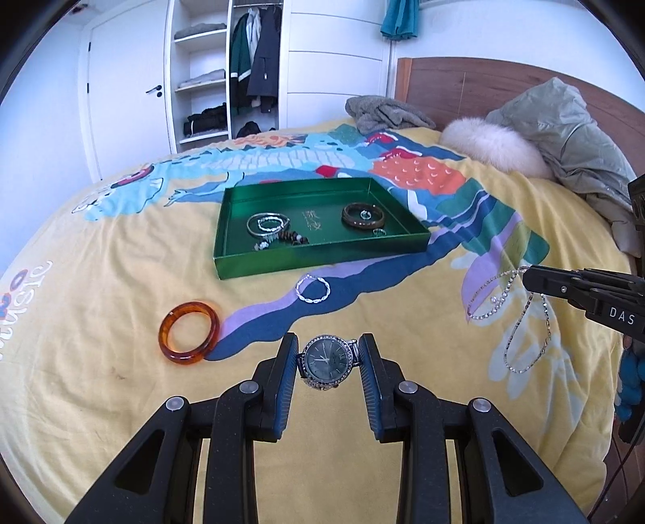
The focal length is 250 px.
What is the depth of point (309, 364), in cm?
10.7
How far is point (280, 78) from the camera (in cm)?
115.1
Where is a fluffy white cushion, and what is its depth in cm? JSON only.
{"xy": [492, 147], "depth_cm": 44.0}
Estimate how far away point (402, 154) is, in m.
0.635
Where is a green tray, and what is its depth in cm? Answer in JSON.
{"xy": [322, 256], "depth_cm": 31.3}
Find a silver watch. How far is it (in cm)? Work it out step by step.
Location: (325, 360)
Opposite edges: (299, 357), (353, 367)
Apparent span = sqrt((353 - 299)**2 + (367 - 357)**2) = 55 px
Actual span ~ 2.5 cm
Distance = focal length * actual span / apparent span = 250 * 2.5 / 55 = 11.4 cm
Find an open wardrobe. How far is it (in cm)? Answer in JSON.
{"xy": [225, 73], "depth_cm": 108.0}
